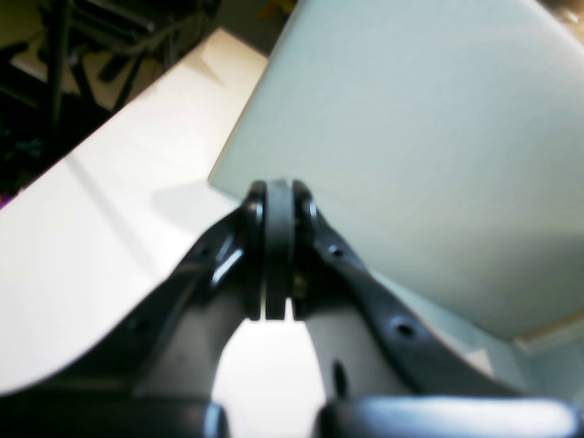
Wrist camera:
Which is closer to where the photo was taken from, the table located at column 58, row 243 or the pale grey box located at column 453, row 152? The table is the nearer one.
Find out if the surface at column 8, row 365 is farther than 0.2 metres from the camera Yep
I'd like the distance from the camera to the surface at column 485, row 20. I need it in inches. Estimated at 15.2 inches.
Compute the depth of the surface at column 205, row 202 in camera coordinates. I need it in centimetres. I'd say 57.1 centimetres.
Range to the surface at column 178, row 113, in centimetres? About 71.6 centimetres from the camera.
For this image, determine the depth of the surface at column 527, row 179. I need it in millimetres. 507 millimetres.
